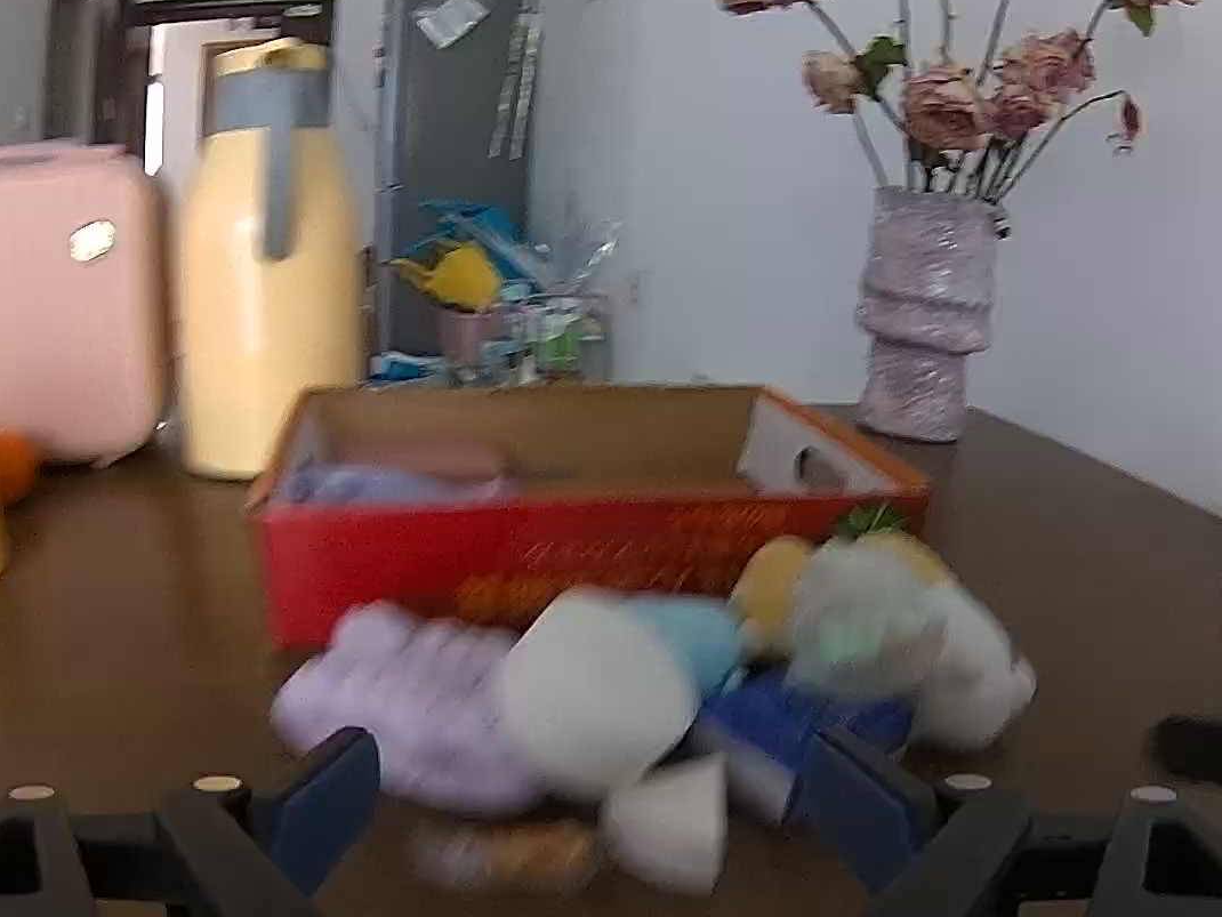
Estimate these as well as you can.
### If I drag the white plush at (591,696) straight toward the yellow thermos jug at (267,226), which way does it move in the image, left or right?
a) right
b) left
b

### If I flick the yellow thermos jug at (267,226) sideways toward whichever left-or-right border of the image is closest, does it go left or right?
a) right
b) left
b

